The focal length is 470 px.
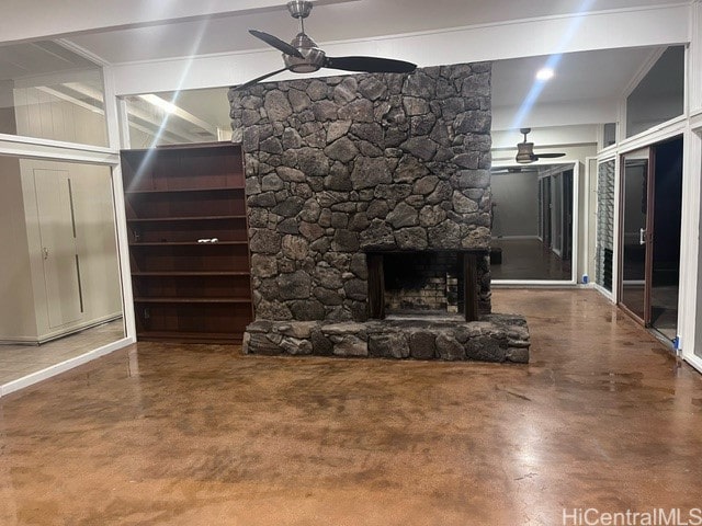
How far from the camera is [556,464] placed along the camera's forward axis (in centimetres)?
259

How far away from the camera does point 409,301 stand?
17.0 feet

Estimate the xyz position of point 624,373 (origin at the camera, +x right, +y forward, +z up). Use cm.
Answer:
(229, 393, -92)

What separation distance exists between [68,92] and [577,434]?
217 inches

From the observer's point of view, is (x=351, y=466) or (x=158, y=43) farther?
(x=158, y=43)

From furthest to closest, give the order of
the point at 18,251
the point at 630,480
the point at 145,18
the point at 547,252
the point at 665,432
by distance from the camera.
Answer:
the point at 547,252
the point at 18,251
the point at 145,18
the point at 665,432
the point at 630,480

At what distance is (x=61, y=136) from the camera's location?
15.4 ft

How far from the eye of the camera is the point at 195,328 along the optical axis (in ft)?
18.1

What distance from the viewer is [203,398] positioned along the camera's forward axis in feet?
12.2

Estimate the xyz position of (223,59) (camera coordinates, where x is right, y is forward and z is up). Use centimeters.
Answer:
(-134, 492, 213)

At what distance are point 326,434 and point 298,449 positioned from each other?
0.78ft

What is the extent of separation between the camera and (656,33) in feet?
13.0

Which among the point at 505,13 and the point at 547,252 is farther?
the point at 547,252

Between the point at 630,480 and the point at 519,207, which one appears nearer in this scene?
the point at 630,480

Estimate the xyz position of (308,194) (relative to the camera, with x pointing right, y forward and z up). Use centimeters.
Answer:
(-45, 495, 72)

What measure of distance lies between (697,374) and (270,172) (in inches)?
169

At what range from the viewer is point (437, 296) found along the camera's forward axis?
5.13 m

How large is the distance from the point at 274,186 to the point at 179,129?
277 cm

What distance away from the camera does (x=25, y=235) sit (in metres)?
5.31

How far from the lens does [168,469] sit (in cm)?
267

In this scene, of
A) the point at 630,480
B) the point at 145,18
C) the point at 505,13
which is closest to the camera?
the point at 630,480

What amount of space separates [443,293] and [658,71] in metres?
3.19

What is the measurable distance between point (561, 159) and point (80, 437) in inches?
308
